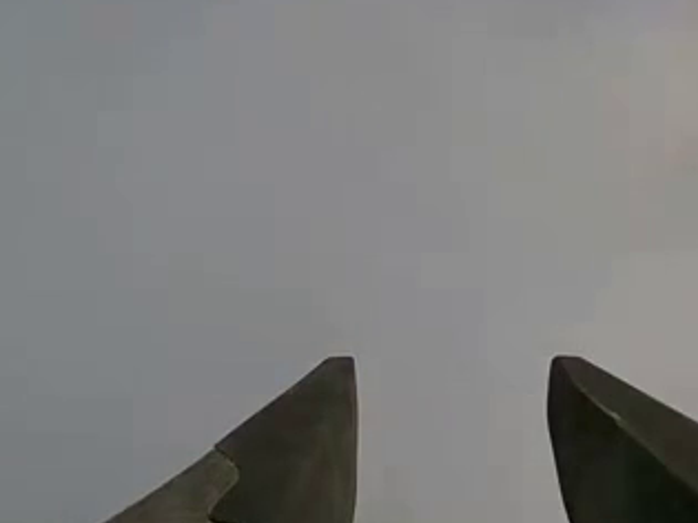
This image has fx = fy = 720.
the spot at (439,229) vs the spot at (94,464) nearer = the spot at (94,464)
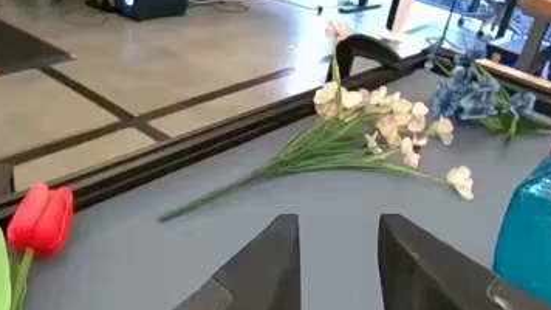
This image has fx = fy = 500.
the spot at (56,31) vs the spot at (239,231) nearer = the spot at (239,231)
